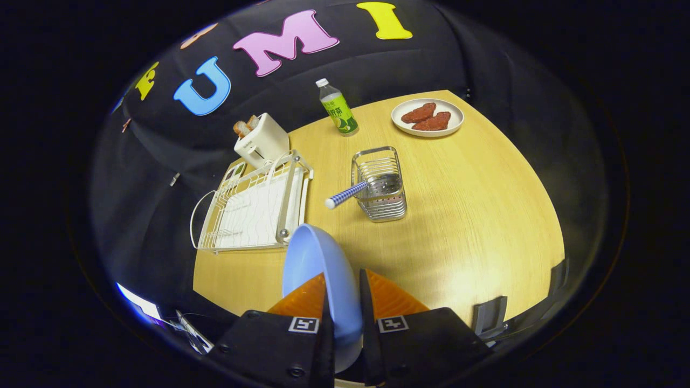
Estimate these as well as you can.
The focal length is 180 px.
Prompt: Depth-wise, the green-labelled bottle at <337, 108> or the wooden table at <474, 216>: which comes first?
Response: the wooden table

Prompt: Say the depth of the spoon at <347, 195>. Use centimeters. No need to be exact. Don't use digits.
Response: twenty-one centimetres

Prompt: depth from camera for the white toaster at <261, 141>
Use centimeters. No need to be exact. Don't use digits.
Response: forty-four centimetres

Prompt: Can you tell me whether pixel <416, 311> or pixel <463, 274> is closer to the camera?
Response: pixel <416, 311>

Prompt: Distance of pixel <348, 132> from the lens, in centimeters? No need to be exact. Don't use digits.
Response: forty-eight centimetres

